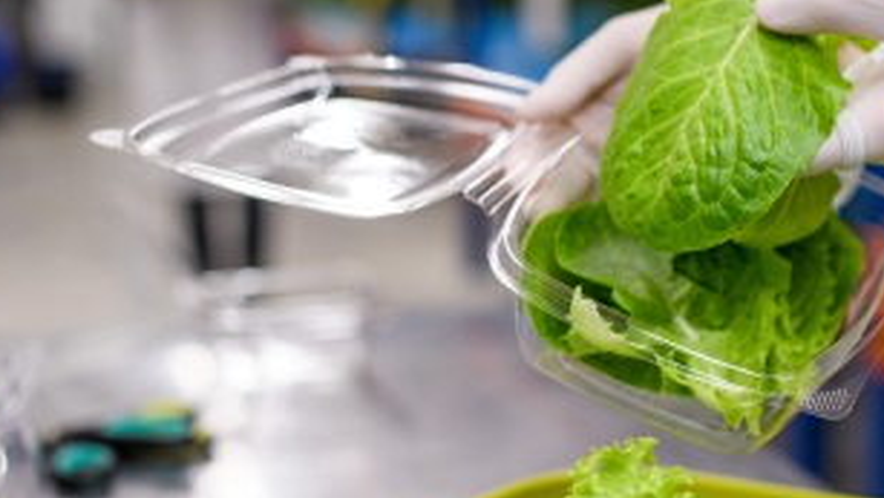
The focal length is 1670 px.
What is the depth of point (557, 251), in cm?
68.1
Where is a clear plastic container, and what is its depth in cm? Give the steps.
Position in the image: (522, 185)
Edges: (102, 133), (868, 364)
Span in pixels = sqrt((868 - 102)**2 + (364 - 133)**2) = 800 px
Real span ~ 34.6 cm
Distance from the camera = focal length * real span / span in pixels = 1670 * 34.6 / 800 = 72.2 cm
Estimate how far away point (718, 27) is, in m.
0.67
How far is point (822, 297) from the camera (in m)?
0.70
